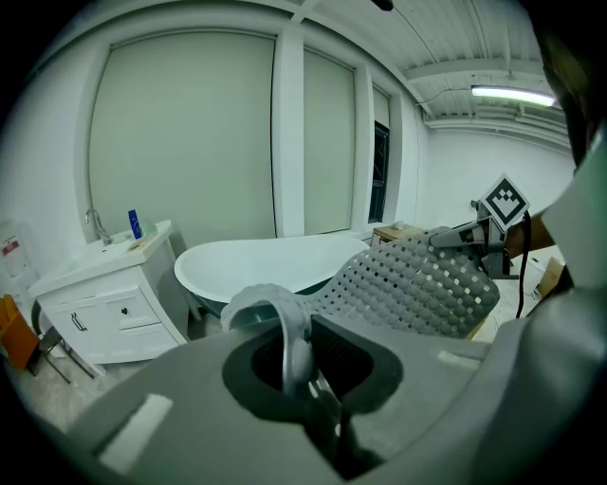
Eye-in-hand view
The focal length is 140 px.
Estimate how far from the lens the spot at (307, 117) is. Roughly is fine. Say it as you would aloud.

nine hundred seventy-nine millimetres

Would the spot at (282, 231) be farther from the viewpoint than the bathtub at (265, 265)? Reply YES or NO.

YES

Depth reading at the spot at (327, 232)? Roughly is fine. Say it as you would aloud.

one thousand five hundred thirteen millimetres

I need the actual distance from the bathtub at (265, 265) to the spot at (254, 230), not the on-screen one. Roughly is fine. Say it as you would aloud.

three hundred twenty-four millimetres

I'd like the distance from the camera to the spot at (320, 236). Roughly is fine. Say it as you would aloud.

one thousand two hundred thirteen millimetres

